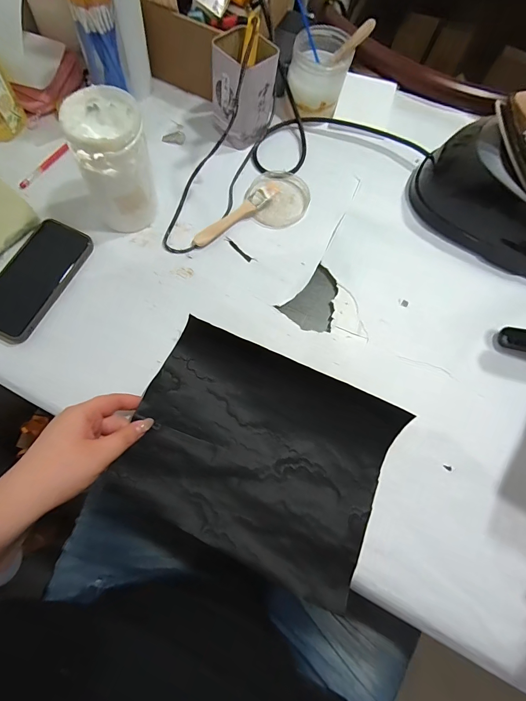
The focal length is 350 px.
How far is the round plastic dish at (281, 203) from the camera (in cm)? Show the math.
Edges: (244, 198), (310, 198)
Real size across the view ≈ 9.4 cm
Size in the image = 310 - 244 = 66 px
Depth = focal length × real size / size in the image = 350 × 9.4 / 66 = 49.8 cm
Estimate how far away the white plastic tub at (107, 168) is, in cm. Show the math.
Edges: (87, 86), (144, 228)
Real size across the view ≈ 18.5 cm
Size in the image = √((144 - 87)² + (228 - 86)²) = 153 px
Depth = focal length × real size / size in the image = 350 × 18.5 / 153 = 42.3 cm
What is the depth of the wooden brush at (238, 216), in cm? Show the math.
Edges: (193, 248), (274, 186)
Real size across the view ≈ 13.8 cm
Size in the image = √((274 - 193)² + (248 - 186)²) = 102 px
Depth = focal length × real size / size in the image = 350 × 13.8 / 102 = 47.4 cm
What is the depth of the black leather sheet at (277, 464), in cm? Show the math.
Edges: (136, 414), (370, 517)
Real size across the view ≈ 27.6 cm
Size in the image = √((370 - 136)² + (517 - 414)²) = 256 px
Depth = focal length × real size / size in the image = 350 × 27.6 / 256 = 37.7 cm
